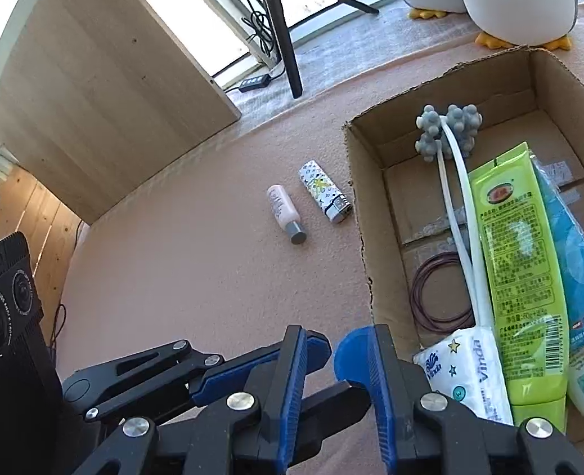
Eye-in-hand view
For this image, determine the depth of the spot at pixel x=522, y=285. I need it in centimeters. It's 14.4 centimeters away.
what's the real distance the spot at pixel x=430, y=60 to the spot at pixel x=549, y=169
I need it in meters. 0.200 meters
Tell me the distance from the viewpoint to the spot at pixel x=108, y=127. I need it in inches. I'd estimate 21.8 inches.
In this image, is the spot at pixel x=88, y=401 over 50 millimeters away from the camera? yep
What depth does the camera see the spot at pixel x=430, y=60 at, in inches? Looks like 12.8 inches.
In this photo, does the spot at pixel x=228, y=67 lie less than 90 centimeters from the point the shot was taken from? yep
